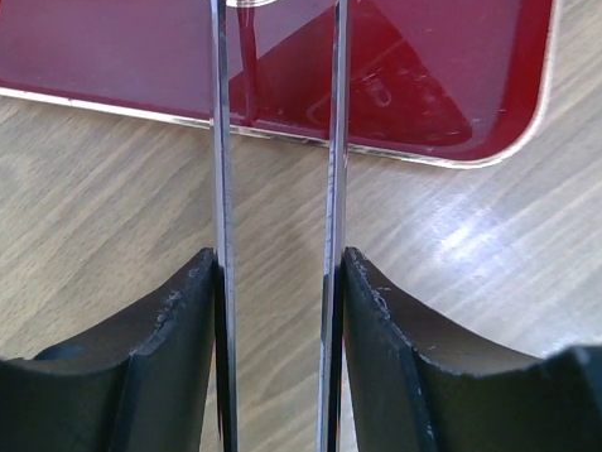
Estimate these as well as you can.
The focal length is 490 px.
<question>Tell me the distance between the camera and the spot at x=249, y=221.</question>
<answer>0.189 m</answer>
<question>Depth to the spot at x=330, y=66, please.</question>
<answer>0.187 m</answer>
<question>Please compute the straight-line distance between the spot at x=249, y=221 and the spot at x=147, y=258.</question>
<answer>0.043 m</answer>
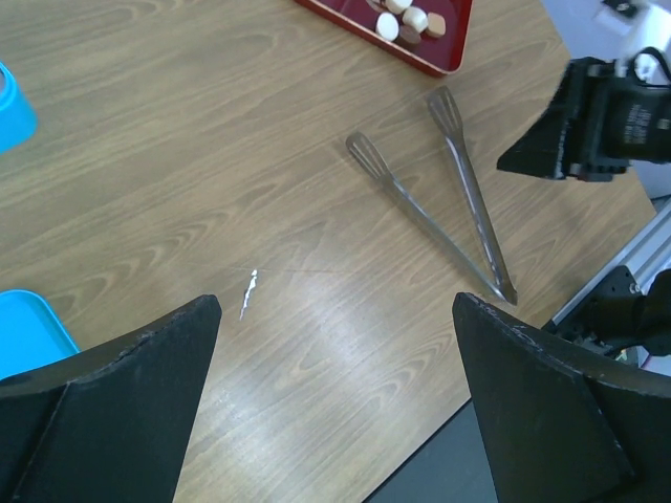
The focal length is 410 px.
<question>Tell me the distance between the camera and the spot at x=448, y=18.</question>
<answer>0.550 m</answer>
<question>Depth to the spot at x=90, y=216, please.</question>
<answer>0.347 m</answer>
<question>Please compute the straight-line distance between the spot at x=588, y=334 and the spot at x=651, y=61.</question>
<answer>0.323 m</answer>
